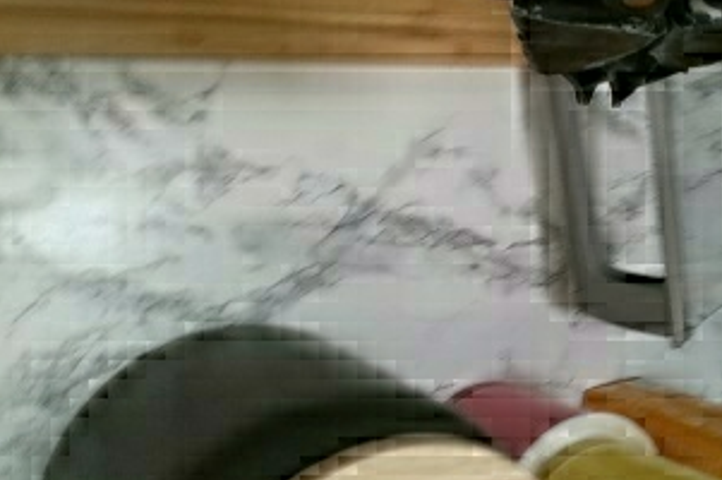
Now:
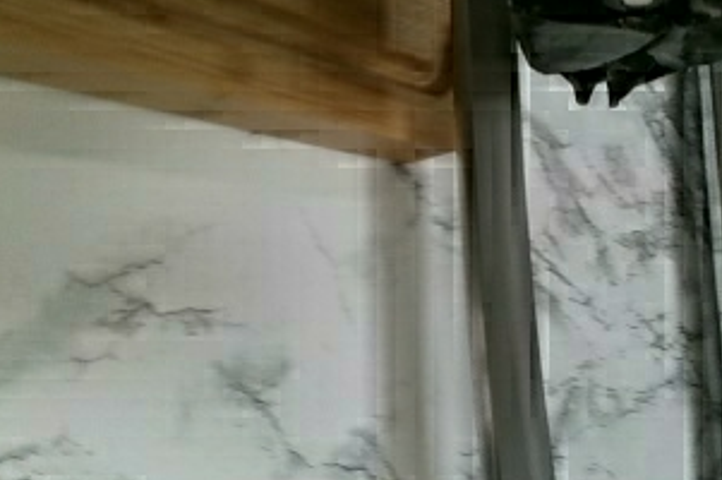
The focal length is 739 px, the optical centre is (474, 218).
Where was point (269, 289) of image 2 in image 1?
[487, 136]
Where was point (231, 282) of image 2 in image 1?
[471, 134]
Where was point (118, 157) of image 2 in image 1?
[425, 87]
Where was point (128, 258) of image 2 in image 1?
[432, 128]
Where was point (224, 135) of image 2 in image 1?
[463, 69]
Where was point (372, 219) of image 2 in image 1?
[531, 97]
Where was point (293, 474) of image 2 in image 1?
[502, 215]
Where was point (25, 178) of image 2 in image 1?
[395, 102]
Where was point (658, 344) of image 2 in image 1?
[710, 149]
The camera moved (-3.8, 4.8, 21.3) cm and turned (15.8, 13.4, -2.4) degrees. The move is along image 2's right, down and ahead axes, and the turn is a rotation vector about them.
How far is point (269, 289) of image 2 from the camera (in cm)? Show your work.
Match in image 1: (487, 136)
Lens distortion: small
Corrected for the turn = (487, 136) rotated by (-15.8, -13.4, 2.4) degrees = (309, 340)
Shift in y = 340 − 289 = 51 px
Pixels from centre = 340 − 218 = 122 px
Depth = (focal length × move down − pixels from centre × move ahead) / shift = (739 × 4.8 − 122 × 21.3) / 51 = (3547.2 − 2598.6) / 51 = 948.6 / 51 = 18.6 cm
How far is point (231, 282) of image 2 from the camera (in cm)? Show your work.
Match in image 1: (471, 134)
Lens distortion: small
Corrected for the turn = (471, 134) rotated by (-15.8, -13.4, 2.4) degrees = (292, 337)
Shift in x = 292 − 231 = 61 px
Pixels from centre = 292 − 474 = -182 px
Depth = (focal length × move right − pixels from centre × move ahead) / shift = (739 × (-3.8) − (-182) × 21.3) / 61 = (-2808.2 − (-3876.6)) / 61 = 1068.4 / 61 = 17.5 cm
